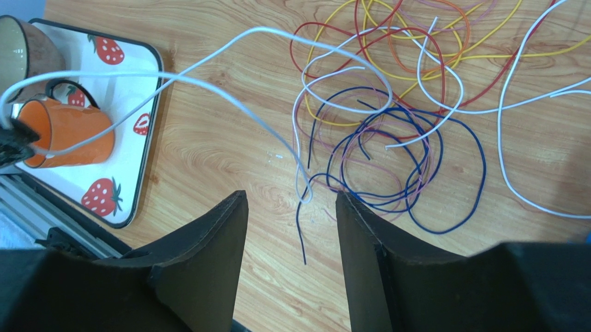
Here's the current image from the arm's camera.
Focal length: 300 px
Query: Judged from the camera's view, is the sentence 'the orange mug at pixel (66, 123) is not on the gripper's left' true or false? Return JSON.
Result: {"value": "false"}
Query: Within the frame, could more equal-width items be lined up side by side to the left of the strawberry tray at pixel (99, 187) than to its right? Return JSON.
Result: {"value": "no"}
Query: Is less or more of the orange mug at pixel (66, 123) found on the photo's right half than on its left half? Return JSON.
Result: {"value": "less"}
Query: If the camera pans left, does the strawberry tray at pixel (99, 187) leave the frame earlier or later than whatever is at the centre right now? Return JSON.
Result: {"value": "later"}
